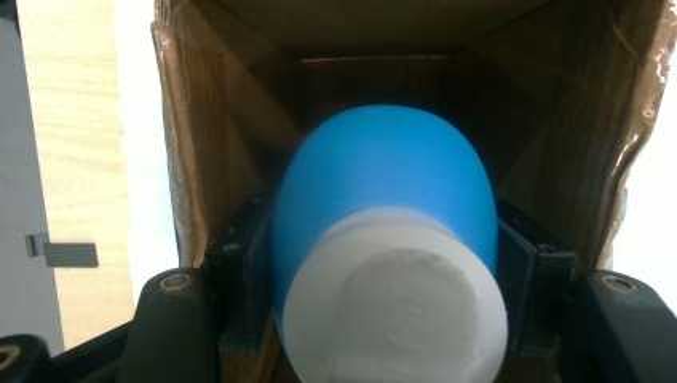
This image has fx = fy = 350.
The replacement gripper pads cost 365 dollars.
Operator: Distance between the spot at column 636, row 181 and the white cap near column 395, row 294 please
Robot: 26 centimeters
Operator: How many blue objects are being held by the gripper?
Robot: There is one blue object in the gripper.
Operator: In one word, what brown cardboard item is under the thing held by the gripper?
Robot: Box
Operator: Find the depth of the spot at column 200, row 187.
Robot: 6 centimeters
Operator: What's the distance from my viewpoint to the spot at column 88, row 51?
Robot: 25 centimeters
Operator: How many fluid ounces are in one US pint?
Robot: There are 16 fluid ounces in one US pint.
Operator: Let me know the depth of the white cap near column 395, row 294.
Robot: 6 centimeters
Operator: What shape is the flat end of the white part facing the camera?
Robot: Round, like a circle
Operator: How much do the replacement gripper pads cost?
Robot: The replacement gripper pads cost 365 dollars.
